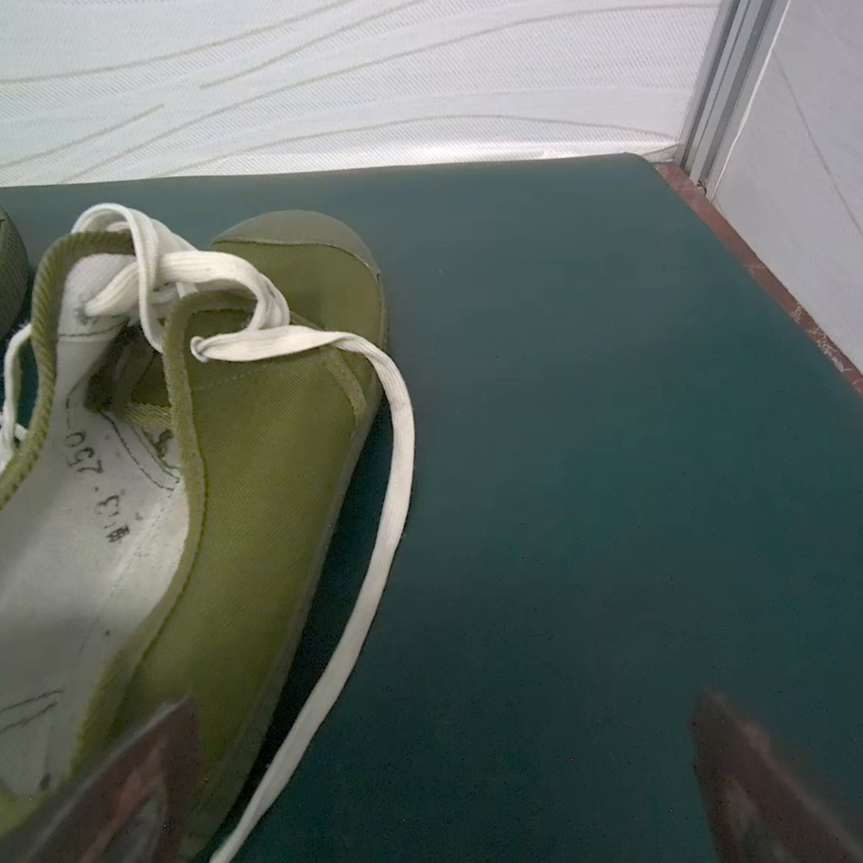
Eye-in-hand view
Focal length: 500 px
> Would moving the gripper 10 cm in its pointing direction leave it still before the insole @ x=58, y=535?
No
> In which direction and by how much should the end effector translate sideways to align with the insole @ x=58, y=535 in cm?
left 11.4
